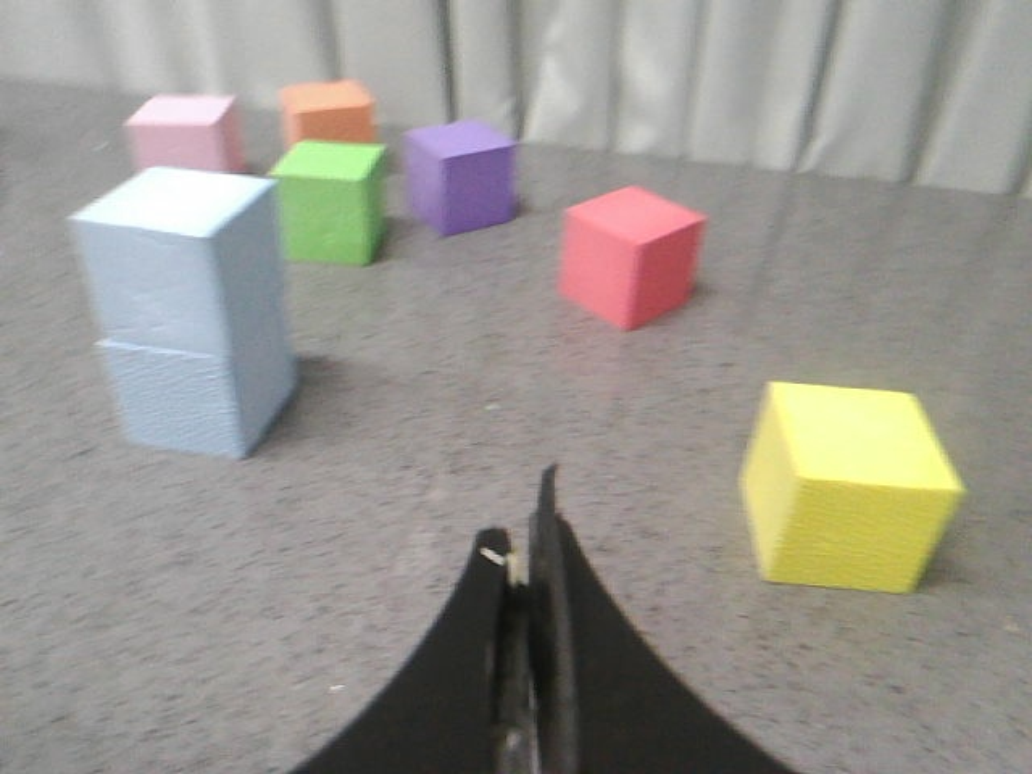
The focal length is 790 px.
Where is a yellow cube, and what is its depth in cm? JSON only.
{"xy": [847, 482], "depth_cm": 29.7}
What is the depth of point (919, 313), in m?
0.52
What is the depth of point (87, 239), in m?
0.33
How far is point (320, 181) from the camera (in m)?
0.51
